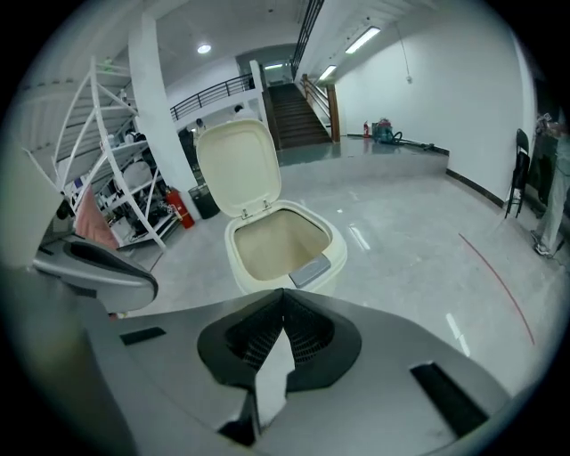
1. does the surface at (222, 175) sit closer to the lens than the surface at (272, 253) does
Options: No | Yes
Yes
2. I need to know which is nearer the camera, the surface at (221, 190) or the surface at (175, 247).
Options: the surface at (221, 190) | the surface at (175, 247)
the surface at (221, 190)
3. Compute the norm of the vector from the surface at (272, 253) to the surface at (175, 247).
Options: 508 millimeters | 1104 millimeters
1104 millimeters
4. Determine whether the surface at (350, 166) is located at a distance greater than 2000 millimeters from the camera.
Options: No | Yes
No
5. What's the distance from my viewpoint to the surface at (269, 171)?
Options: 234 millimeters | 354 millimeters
354 millimeters
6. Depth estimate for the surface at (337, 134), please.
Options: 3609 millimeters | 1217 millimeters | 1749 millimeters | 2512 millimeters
2512 millimeters
